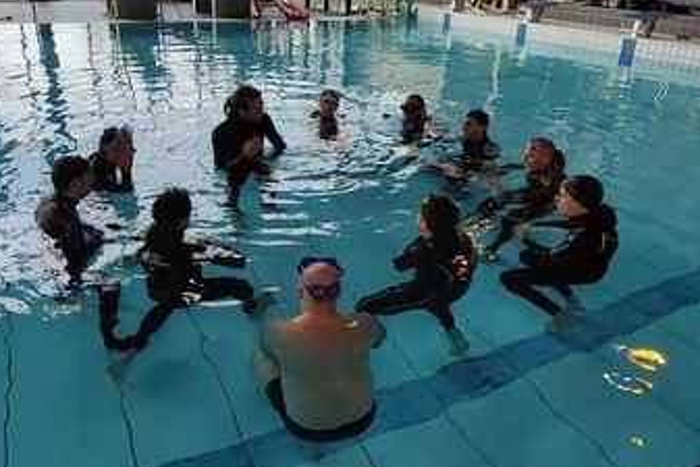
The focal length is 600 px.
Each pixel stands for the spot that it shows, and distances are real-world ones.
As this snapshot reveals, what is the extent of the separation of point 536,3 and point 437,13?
239 cm

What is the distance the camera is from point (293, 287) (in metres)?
3.23

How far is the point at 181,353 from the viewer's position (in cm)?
261

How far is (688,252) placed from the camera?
3.83 m

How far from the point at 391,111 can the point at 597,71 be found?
458 centimetres

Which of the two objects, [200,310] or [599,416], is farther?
[200,310]

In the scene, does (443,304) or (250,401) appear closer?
(250,401)

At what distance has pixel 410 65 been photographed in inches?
370

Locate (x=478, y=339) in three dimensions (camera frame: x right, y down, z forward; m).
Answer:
(0.59, 0.48, 2.87)

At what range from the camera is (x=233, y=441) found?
2196 millimetres

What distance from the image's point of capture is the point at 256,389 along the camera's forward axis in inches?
96.4

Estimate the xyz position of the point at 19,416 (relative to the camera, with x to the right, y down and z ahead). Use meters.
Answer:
(-1.24, 0.68, 2.23)

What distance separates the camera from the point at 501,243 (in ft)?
11.9

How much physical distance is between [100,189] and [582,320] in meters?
3.02

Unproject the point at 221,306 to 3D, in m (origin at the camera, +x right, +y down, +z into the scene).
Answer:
(-0.64, 0.35, 2.94)

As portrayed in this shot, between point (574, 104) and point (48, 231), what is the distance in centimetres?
642

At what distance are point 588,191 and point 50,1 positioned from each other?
17874 millimetres

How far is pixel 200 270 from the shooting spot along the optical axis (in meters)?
2.87

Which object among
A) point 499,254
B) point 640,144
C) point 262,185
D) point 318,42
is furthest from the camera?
point 318,42

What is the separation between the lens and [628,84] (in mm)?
8585

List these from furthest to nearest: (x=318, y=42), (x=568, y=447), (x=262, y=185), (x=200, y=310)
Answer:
(x=318, y=42) > (x=262, y=185) > (x=200, y=310) > (x=568, y=447)

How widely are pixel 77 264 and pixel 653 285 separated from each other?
10.1 feet
